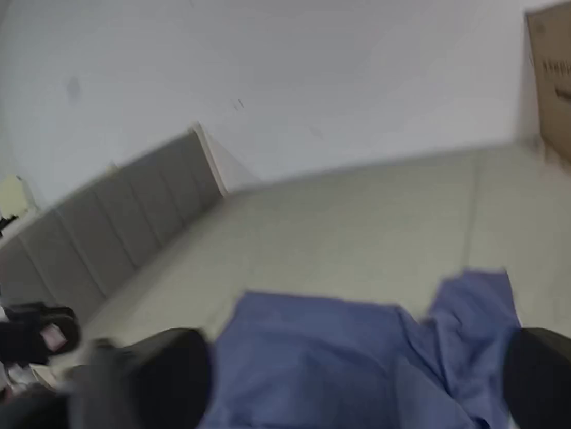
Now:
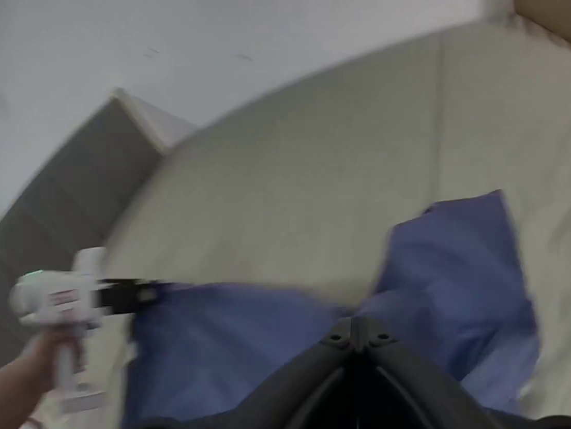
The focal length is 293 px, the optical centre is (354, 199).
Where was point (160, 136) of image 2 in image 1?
[222, 179]
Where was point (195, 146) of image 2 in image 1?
[259, 196]
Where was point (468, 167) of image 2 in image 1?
[488, 250]
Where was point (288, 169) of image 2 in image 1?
[357, 233]
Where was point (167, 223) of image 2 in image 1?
[239, 251]
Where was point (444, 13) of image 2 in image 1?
[484, 132]
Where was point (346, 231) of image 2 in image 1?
[404, 278]
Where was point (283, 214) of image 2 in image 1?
[355, 262]
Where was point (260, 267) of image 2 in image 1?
[338, 293]
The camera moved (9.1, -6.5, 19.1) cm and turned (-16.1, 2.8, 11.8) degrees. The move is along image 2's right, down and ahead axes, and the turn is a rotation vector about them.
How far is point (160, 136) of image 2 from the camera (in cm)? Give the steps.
Match in image 1: (222, 179)
Lens distortion: too large to triangulate
Estimated depth: about 112.9 cm
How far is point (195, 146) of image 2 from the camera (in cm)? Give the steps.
Match in image 1: (259, 196)
Lens distortion: too large to triangulate
Estimated depth: about 97.1 cm
